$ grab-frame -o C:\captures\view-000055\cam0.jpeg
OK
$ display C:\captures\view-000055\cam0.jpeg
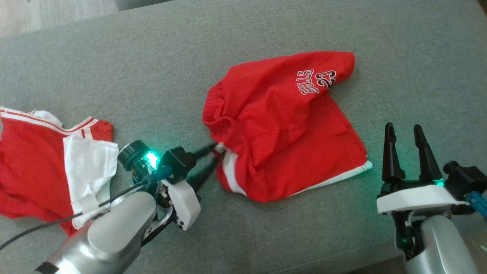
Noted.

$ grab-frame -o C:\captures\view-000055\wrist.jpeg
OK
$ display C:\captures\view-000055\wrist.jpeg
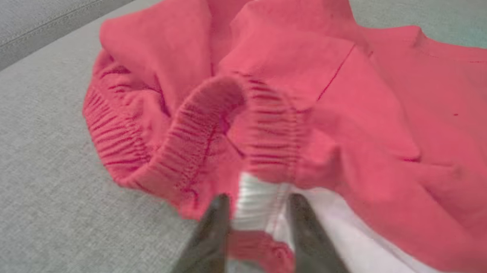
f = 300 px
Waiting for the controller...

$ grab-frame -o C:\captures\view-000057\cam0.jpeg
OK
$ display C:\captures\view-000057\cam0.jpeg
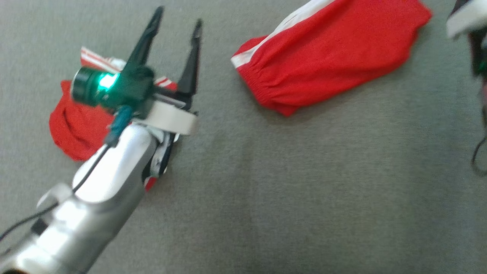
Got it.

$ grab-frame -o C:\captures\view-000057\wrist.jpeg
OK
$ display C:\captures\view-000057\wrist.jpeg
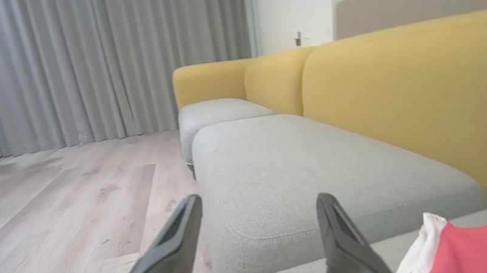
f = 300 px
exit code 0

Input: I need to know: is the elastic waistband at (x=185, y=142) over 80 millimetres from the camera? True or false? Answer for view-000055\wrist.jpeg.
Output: true
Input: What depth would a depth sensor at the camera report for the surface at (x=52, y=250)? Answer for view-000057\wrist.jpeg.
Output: 1146 millimetres
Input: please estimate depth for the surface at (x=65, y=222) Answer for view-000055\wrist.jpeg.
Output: 128 millimetres
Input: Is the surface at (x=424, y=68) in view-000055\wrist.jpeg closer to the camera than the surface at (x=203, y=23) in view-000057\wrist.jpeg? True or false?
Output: true
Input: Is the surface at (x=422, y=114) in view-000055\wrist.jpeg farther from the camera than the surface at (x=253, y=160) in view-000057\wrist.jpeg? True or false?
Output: false
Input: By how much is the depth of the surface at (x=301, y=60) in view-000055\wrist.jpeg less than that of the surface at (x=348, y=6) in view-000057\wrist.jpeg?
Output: 1458 millimetres
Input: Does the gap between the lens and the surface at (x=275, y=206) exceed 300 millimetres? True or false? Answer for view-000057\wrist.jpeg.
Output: true
